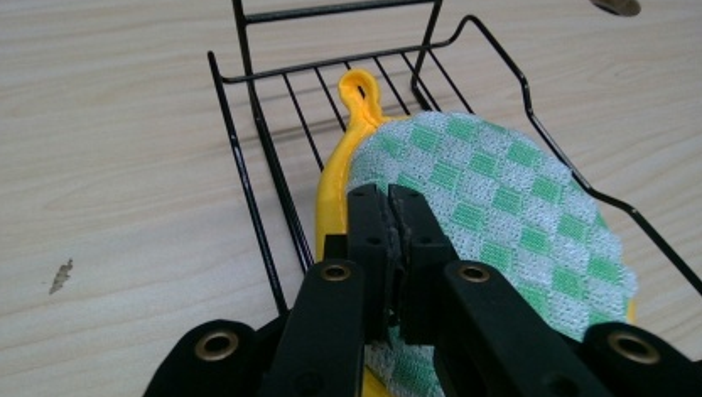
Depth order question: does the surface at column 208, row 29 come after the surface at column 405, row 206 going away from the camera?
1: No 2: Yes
2
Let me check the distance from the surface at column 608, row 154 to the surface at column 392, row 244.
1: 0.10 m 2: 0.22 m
2
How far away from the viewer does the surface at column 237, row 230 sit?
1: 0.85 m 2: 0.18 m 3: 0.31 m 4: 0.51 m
2
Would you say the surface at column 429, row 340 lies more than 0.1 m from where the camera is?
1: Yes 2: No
2
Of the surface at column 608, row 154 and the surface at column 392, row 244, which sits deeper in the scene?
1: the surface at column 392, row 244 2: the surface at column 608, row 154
2
